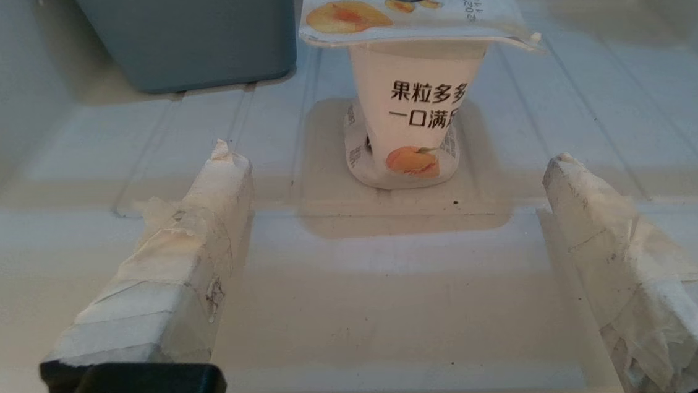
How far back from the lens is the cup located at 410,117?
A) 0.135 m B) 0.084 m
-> A
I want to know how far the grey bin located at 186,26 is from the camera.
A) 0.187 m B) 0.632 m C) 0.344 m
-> A
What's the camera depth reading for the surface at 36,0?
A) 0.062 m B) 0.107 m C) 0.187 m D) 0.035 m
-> C
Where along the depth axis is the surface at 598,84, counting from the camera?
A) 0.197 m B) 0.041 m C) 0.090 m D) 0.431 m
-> A
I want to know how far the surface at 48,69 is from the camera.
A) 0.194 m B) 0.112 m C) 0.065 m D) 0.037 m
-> A
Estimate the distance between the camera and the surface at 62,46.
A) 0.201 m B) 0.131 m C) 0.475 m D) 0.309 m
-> A
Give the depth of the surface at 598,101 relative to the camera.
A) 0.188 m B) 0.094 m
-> A
